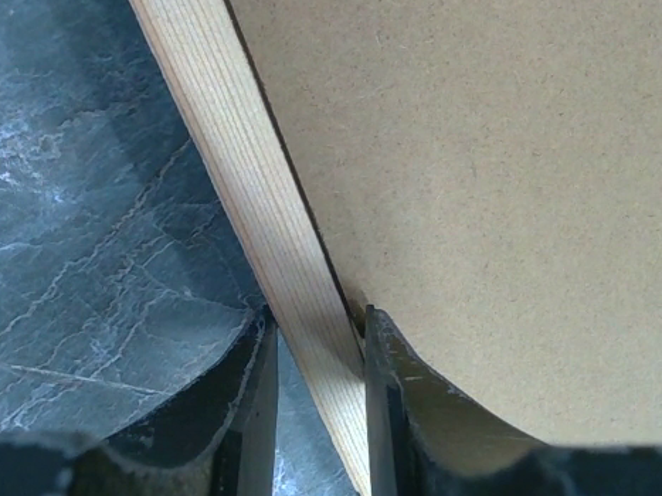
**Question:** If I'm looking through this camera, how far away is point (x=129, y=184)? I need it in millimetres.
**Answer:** 133 millimetres

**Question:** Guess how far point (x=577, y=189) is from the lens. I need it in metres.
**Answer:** 0.164 metres

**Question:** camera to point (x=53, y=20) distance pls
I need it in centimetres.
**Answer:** 11.7 centimetres

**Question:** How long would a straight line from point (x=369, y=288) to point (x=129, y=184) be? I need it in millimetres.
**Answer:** 63 millimetres

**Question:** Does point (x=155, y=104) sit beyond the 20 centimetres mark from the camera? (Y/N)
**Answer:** N

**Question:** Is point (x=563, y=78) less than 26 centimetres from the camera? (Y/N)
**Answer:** Y

